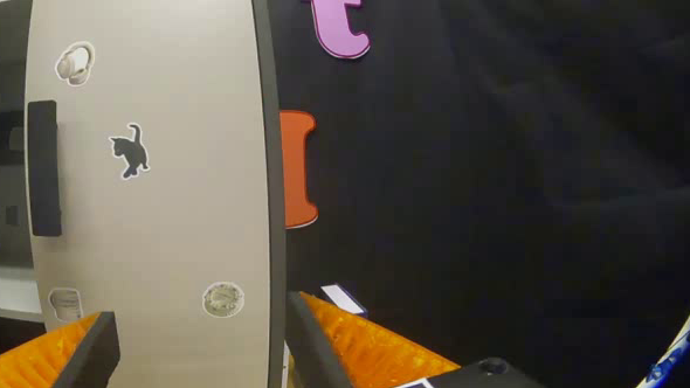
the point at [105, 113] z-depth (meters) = 0.282
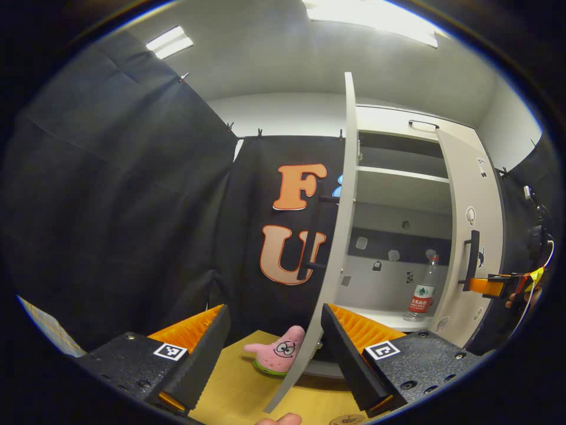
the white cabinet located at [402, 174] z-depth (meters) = 0.439
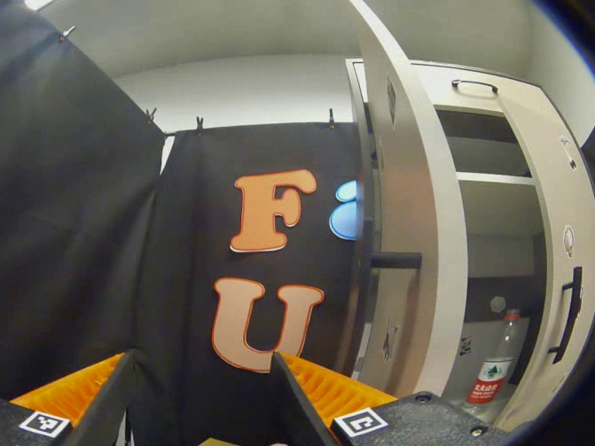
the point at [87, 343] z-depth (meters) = 0.509
